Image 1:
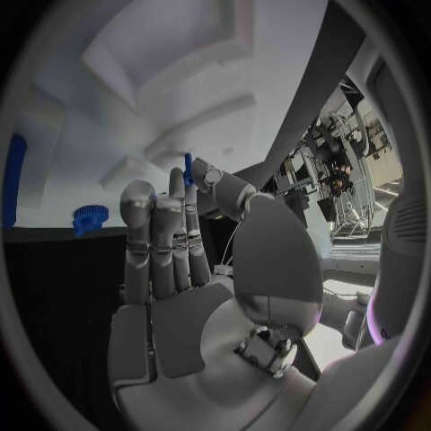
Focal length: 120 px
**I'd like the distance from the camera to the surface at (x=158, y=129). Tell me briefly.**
Estimated at 3.5 inches.

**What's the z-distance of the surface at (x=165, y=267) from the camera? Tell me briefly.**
Estimated at 3.1 inches.

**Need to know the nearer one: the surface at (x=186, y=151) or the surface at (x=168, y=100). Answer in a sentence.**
The surface at (x=168, y=100) is closer.

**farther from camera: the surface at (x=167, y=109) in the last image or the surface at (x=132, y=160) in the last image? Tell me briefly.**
the surface at (x=132, y=160) in the last image

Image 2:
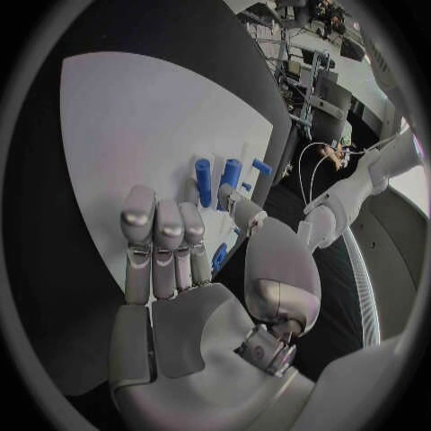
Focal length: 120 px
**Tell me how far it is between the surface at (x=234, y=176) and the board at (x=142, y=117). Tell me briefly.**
~4.6 inches

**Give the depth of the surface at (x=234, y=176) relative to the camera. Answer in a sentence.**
It's about 6.0 inches away.

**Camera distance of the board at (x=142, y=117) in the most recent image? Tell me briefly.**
2.7 inches, roughly.

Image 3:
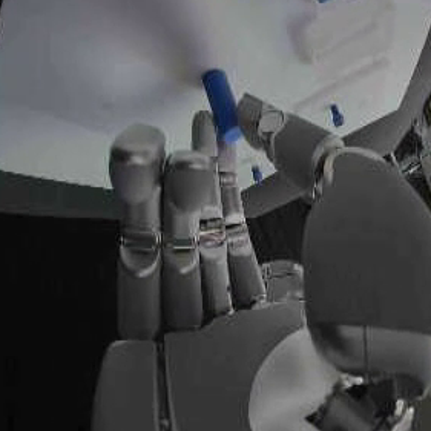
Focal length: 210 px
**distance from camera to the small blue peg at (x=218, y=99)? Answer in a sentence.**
It's 4.8 inches away.

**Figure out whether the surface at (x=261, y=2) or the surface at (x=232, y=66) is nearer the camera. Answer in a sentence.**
The surface at (x=261, y=2) sits closer.

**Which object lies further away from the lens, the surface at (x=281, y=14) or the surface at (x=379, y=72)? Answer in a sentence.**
The surface at (x=379, y=72) is more distant.

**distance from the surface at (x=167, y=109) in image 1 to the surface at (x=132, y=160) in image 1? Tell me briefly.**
Around 2.4 inches.

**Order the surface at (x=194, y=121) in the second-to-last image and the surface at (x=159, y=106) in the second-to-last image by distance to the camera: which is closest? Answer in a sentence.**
The surface at (x=159, y=106) in the second-to-last image is nearer the lens.

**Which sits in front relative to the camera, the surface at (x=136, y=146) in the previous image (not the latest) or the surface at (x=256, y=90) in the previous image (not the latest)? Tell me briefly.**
the surface at (x=136, y=146) in the previous image (not the latest)

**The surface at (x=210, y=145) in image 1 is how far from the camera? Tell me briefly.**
Roughly 5.2 inches from the viewpoint.

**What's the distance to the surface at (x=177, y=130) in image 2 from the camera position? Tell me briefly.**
3.8 inches or so.

